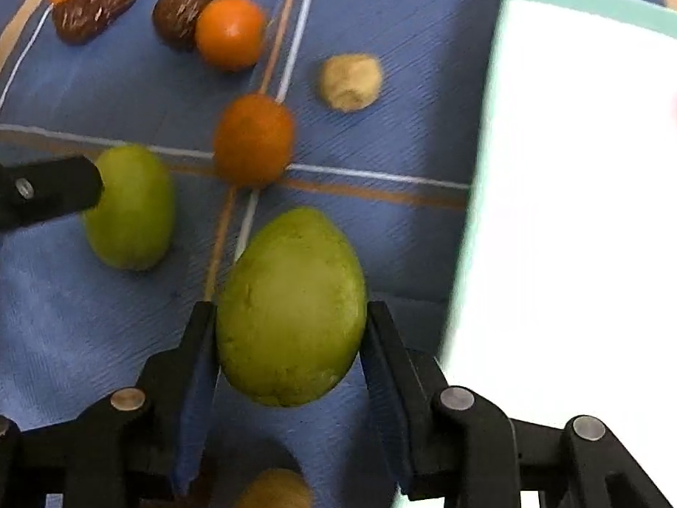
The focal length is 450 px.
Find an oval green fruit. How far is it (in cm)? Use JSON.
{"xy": [294, 295], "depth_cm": 9.7}
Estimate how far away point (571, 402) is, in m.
0.120
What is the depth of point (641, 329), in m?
0.120
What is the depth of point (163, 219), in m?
0.169
